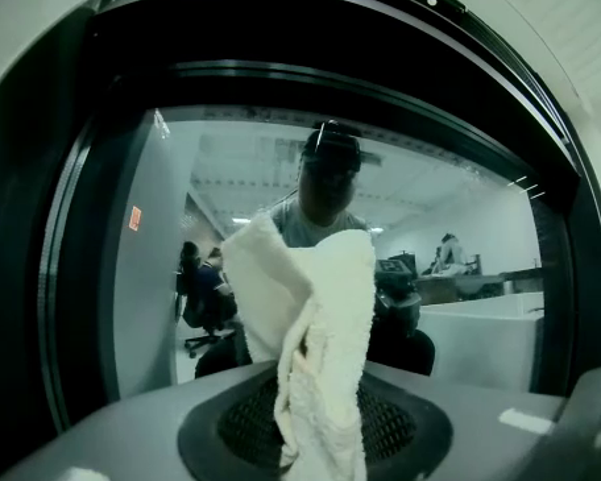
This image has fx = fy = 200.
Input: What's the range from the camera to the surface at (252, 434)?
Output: Around 68 millimetres.
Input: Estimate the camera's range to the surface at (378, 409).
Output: About 64 millimetres from the camera.
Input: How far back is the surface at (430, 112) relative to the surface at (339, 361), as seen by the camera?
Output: About 134 millimetres further away.
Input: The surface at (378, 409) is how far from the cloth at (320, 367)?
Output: Around 33 millimetres.
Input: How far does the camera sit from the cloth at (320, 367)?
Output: Roughly 73 millimetres from the viewpoint.
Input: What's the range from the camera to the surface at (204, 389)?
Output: The depth is 61 millimetres.
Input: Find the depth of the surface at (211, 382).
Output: I'd estimate 67 millimetres.
